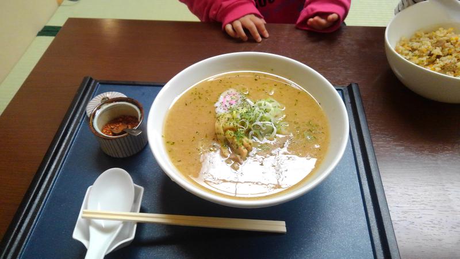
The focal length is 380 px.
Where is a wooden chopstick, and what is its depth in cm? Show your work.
Position in the image: (188, 220)
Edges: (81, 214), (285, 227)
Span in pixels = sqrt((285 - 81)^2 + (227 - 214)^2) = 204 px
Actual span ≈ 19.6 cm
Depth = focal length * actual span / span in pixels = 380 * 19.6 / 204 = 36.5 cm
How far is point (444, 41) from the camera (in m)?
0.51
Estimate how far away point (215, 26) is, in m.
0.62
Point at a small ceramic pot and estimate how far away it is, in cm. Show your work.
Position in the image: (125, 138)
Edges: (109, 99), (129, 156)
Span in pixels = sqrt((129 - 109)^2 + (156 - 99)^2) = 60 px
Actual span ≈ 7.0 cm
Depth = focal length * actual span / span in pixels = 380 * 7.0 / 60 = 44.3 cm
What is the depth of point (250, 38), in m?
0.60
